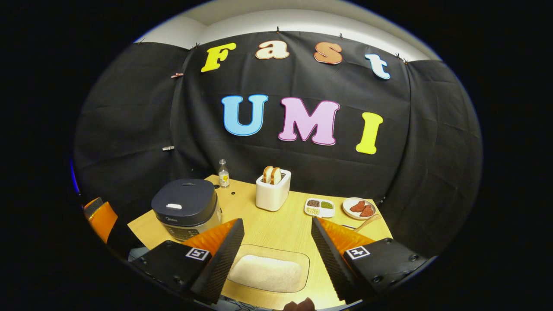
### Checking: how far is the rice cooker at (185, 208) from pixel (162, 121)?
About 788 mm

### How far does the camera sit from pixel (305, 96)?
About 746 mm

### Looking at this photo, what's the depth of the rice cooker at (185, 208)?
About 308 mm

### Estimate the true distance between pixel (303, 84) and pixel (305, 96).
About 100 mm

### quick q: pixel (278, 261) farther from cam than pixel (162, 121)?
No

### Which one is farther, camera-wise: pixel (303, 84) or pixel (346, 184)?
Pixel (346, 184)

